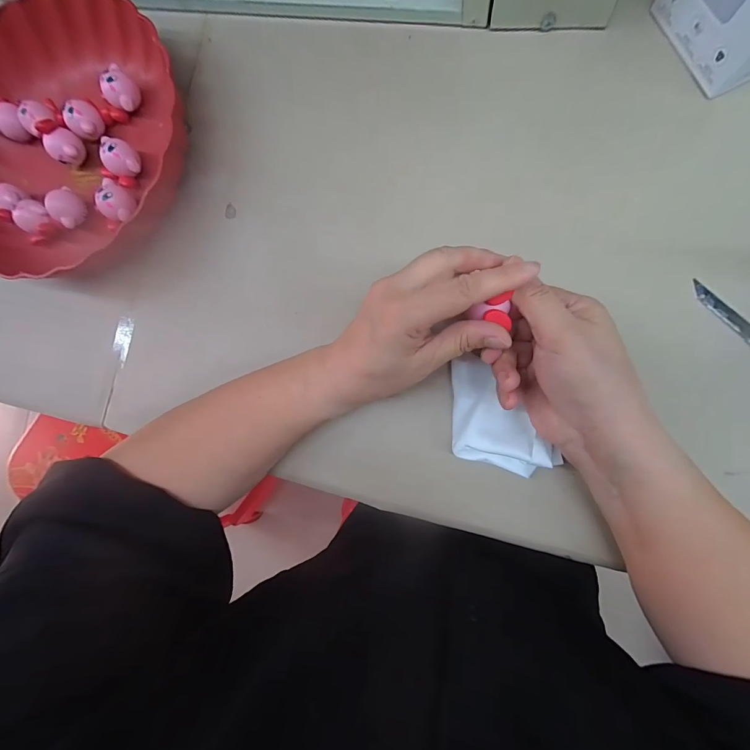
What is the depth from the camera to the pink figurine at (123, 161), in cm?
30.9
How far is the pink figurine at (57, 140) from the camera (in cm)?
31.5
